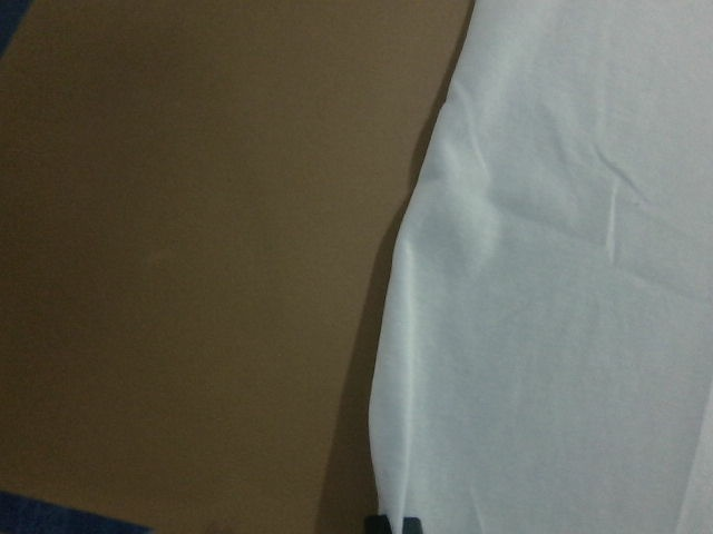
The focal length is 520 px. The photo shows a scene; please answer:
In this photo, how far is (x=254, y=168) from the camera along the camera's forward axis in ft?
0.552

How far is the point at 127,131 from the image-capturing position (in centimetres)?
15.9

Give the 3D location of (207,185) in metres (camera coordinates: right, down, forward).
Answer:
(-0.047, -0.027, 0.164)

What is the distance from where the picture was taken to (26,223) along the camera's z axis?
0.487 ft

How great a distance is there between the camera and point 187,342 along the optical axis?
156 millimetres

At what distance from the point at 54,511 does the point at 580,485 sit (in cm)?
16.9

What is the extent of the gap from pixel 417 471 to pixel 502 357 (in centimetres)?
4.9

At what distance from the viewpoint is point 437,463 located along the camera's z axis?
172 mm

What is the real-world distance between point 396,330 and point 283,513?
0.217 feet

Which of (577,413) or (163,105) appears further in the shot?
(577,413)

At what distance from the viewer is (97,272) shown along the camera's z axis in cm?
15.2

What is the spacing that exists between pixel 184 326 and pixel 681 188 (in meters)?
0.201

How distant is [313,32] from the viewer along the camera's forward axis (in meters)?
0.180

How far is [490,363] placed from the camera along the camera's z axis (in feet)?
0.595

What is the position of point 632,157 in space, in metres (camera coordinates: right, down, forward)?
(0.111, -0.046, 0.209)

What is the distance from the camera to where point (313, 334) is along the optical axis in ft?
0.545

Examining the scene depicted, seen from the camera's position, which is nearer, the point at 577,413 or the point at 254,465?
the point at 254,465

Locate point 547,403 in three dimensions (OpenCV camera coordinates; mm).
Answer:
(68, 48, 185)

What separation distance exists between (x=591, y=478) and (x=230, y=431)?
5.06 inches

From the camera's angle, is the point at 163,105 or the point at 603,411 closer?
the point at 163,105

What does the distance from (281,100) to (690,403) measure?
0.627 feet
